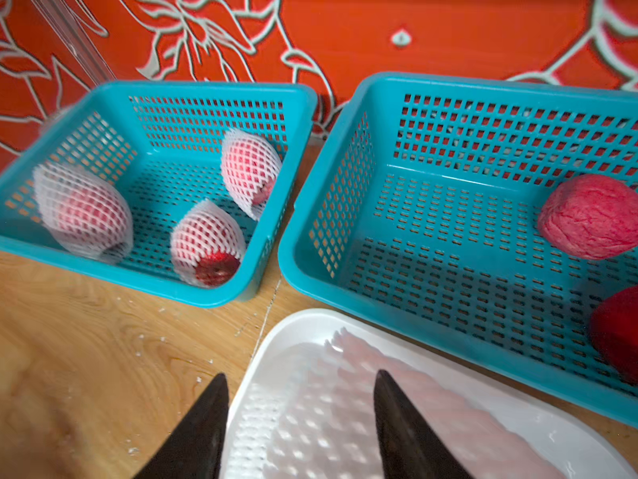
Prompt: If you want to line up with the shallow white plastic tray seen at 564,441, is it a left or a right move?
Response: Confirmed: right.

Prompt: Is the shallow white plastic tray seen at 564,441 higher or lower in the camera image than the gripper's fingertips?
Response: In the camera image, the shallow white plastic tray seen at 564,441 appears lower than the gripper's fingertips.

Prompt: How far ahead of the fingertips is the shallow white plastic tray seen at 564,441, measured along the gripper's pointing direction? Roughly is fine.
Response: Approximately 0.04 m.

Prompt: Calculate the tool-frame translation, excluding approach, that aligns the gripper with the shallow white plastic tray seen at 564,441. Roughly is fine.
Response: Move 0.17 m to the right and 0.10 m down.

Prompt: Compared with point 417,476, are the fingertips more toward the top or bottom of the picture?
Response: The fingertips are closer to the top edge than point 417,476.

